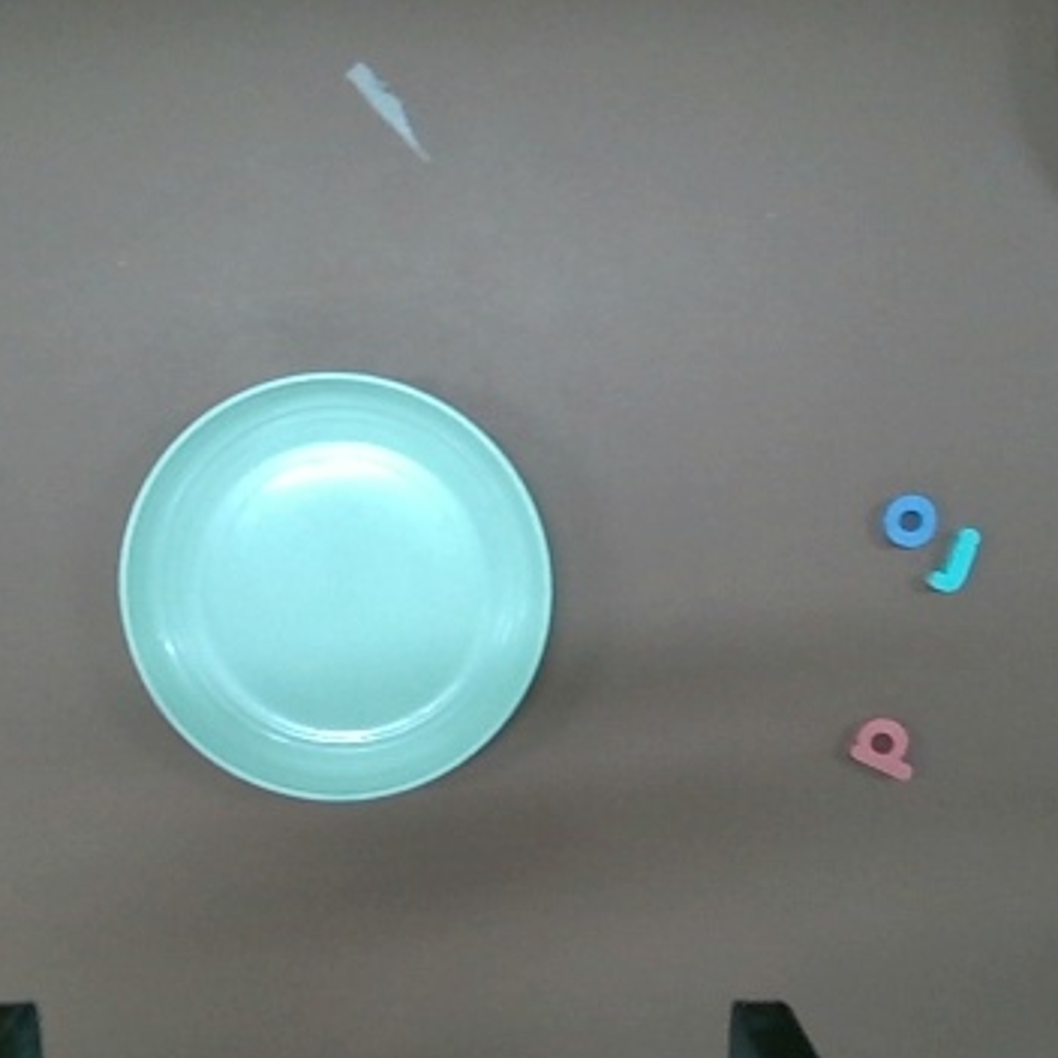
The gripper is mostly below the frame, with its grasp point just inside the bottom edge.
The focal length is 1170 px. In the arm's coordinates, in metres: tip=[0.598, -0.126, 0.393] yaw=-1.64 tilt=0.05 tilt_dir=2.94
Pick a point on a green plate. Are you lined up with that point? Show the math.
Green plate: at (341, 587)
Where the gripper would land: (447, 603)
Gap right in the image ≈ -0.050 m
Gap up in the image ≈ 0.009 m
Image right, in the arm's axes = (cos(yaw), sin(yaw)) = (cos(-1.64), sin(-1.64)) = (-0.069, -0.998)
Image up, in the arm's axes = (-sin(yaw), cos(yaw)) = (0.998, -0.069)
Move = gap right × image right + gap up × image up = -0.050 × (-0.069, -0.998) + 0.009 × (0.998, -0.069) = (0.012, 0.049) m
Goal = tip + move = (0.598, -0.126) + (0.012, 0.049) = (0.610, -0.077) m
Distance to move = √(0.012² + 0.049²) = 0.050 m
Lined up (within 0.02 m)? 0.050 ≥ 0.02, so no
